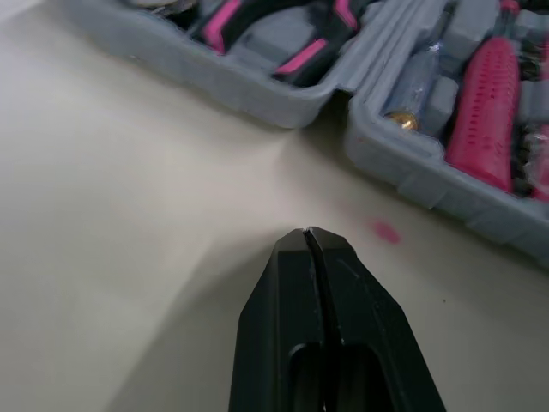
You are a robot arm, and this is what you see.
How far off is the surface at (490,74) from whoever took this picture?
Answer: 13.2 centimeters
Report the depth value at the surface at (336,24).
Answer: 13.4 centimeters
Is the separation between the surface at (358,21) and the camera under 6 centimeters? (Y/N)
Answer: N
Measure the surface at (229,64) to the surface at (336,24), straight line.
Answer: 5.7 centimeters
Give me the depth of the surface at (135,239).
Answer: 9.3 centimeters
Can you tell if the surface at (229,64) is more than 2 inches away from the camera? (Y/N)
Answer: Y
